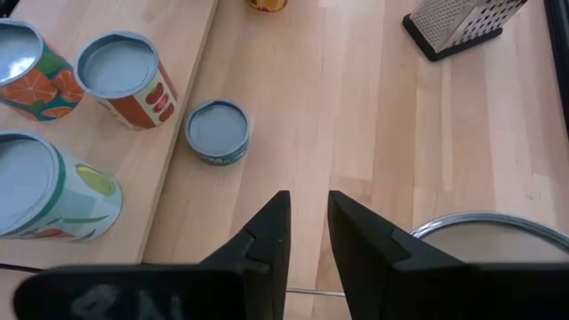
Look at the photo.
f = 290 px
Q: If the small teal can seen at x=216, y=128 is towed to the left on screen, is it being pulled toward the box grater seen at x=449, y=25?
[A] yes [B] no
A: B
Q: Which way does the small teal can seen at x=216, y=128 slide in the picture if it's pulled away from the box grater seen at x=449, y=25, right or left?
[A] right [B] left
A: B
